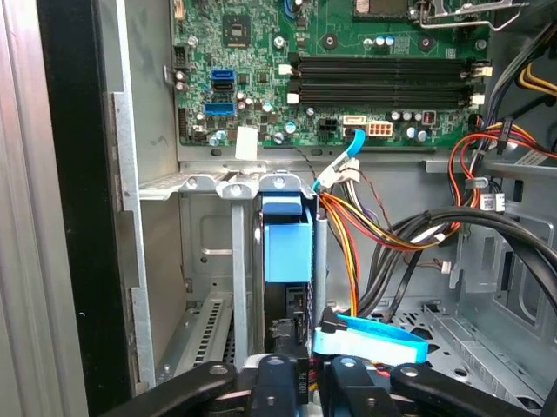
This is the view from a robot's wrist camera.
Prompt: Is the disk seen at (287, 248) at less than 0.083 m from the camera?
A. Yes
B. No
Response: B

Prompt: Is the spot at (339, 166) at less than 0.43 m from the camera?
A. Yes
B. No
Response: A

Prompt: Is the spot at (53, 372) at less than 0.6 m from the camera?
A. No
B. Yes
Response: B

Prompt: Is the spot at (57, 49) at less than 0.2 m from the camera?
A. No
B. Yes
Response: B

